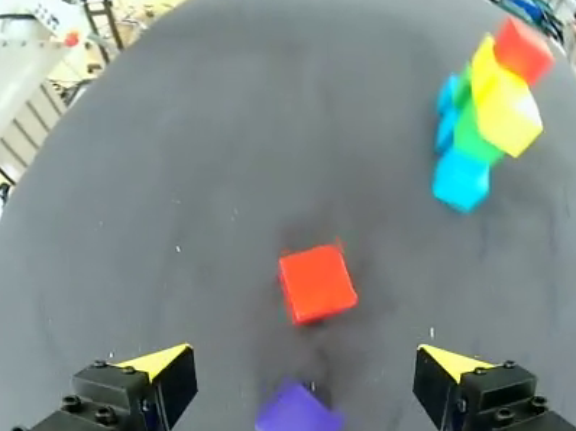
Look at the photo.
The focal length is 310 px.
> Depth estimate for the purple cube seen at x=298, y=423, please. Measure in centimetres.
about 11.2 centimetres
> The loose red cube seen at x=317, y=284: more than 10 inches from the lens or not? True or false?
false
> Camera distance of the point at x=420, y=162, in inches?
about 8.4 inches
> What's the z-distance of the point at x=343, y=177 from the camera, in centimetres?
about 20.5 centimetres
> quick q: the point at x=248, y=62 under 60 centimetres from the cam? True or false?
true
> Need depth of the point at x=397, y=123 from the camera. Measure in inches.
about 9.1 inches
